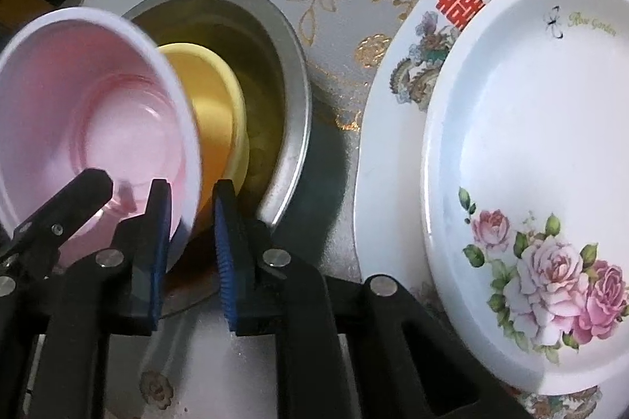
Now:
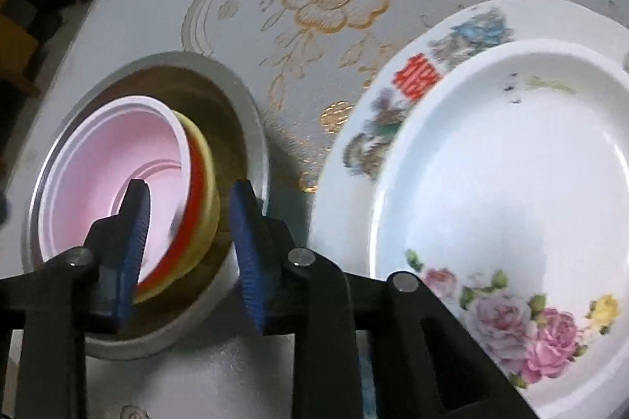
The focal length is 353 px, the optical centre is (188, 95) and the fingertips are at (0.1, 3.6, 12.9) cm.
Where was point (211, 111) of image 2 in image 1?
[241, 45]
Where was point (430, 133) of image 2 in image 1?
[478, 62]
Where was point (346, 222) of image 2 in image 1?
[397, 155]
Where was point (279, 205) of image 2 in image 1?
[315, 145]
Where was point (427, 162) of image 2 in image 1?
[476, 93]
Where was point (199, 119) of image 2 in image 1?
[227, 55]
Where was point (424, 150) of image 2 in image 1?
[473, 80]
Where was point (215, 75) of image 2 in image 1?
[248, 2]
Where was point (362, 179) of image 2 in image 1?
[410, 107]
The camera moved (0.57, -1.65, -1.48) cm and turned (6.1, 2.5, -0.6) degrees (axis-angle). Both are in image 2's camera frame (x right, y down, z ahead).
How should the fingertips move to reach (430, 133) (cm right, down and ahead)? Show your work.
Same point in image 1: (478, 62)
Lens distortion: too large to triangulate
Estimated depth ≈ 11.8 cm
Right of the camera ≈ 9.8 cm
Down from the camera ≈ 1.5 cm
Offset = (right, down, depth) − fingertips = (9.8, 1.5, 11.8) − (0.1, 3.6, 12.9) = (9.7, -2.1, -1.1) cm
Between the fingers? no
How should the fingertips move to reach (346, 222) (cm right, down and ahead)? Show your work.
Same point in image 1: (397, 155)
Lens distortion: too large to triangulate
Estimated depth ≈ 11.9 cm
Right of the camera ≈ 6.0 cm
Down from the camera ≈ 4.9 cm
Offset = (right, down, depth) − fingertips = (6.0, 4.9, 11.9) − (0.1, 3.6, 12.9) = (5.9, 1.3, -1.0) cm
Between the fingers? no
